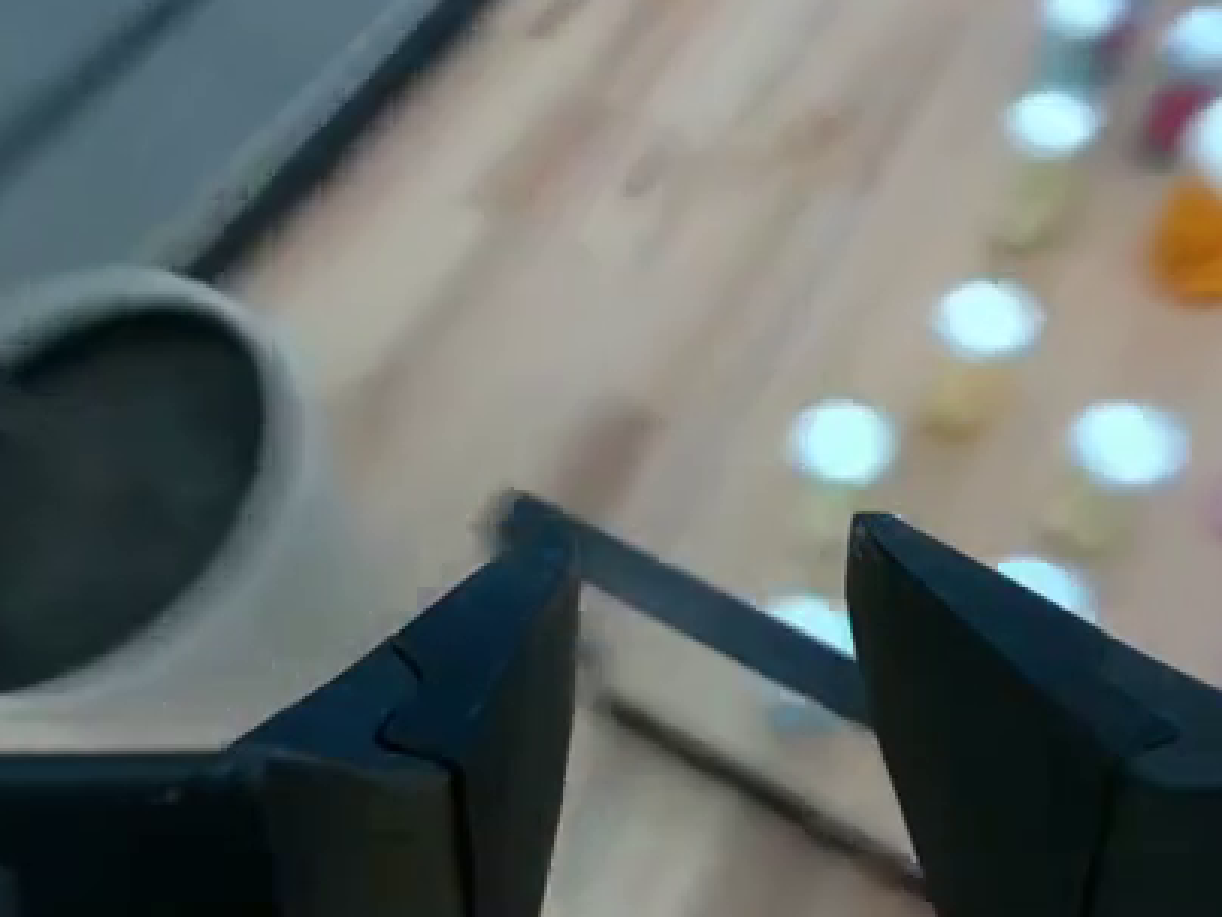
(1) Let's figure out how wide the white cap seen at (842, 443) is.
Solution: 1.2 in
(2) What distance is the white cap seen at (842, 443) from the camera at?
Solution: 11.2 in
